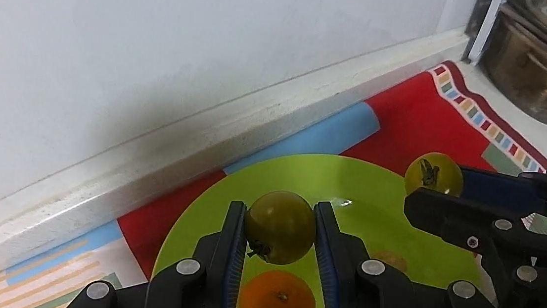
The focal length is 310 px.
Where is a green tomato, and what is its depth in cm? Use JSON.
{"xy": [279, 222], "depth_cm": 10.4}
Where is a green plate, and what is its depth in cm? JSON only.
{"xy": [364, 193], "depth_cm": 21.9}
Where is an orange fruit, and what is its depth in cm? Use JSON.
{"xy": [276, 303], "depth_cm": 13.7}
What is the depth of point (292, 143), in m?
0.244
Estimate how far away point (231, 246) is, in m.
0.091
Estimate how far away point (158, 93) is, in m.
0.166
